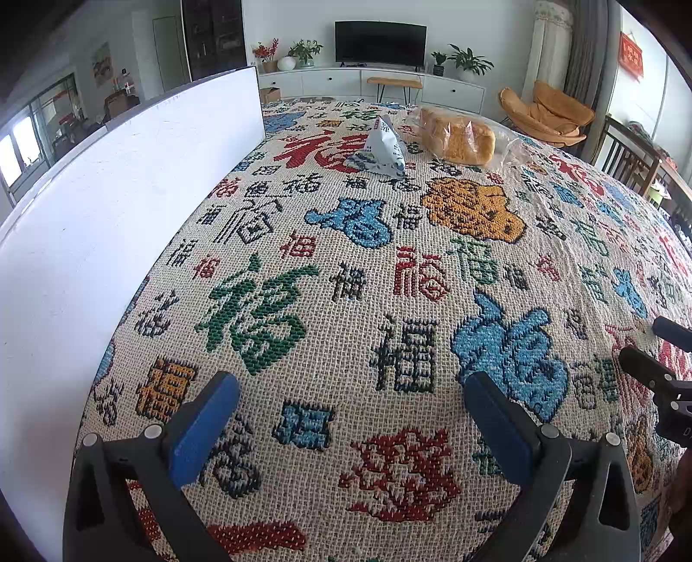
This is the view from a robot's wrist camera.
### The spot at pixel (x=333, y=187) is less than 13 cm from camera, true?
nope

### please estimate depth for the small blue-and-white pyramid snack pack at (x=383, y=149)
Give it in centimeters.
The z-distance from the camera to the small blue-and-white pyramid snack pack at (x=383, y=149) is 19.8 cm.

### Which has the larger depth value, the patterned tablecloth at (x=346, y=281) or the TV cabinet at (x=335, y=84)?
Looking at the patterned tablecloth at (x=346, y=281) and the TV cabinet at (x=335, y=84), the one further back is the TV cabinet.

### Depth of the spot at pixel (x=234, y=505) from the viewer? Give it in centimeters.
The spot at pixel (x=234, y=505) is at a depth of 7.7 cm.

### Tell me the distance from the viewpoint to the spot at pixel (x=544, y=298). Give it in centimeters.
In camera coordinates, the spot at pixel (x=544, y=298) has a depth of 13.6 cm.

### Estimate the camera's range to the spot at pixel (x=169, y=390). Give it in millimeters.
The estimated depth of the spot at pixel (x=169, y=390) from the camera is 105 mm.

